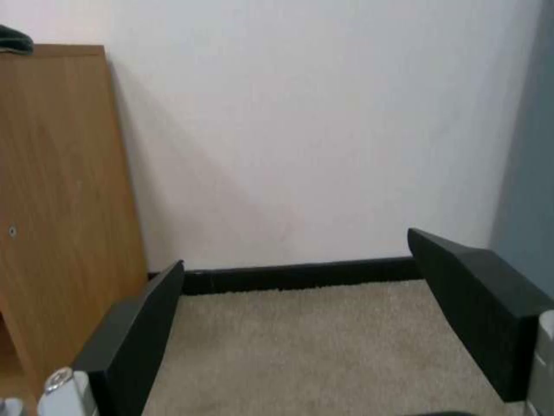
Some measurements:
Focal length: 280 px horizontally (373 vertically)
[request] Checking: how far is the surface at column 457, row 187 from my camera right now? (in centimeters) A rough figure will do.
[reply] about 63 centimeters
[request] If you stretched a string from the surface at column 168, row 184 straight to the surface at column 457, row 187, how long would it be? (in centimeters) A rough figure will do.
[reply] about 65 centimeters
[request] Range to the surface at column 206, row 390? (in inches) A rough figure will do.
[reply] about 20 inches
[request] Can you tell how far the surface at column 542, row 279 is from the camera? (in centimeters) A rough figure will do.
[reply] about 53 centimeters
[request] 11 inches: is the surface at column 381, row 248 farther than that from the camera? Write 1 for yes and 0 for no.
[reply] 1
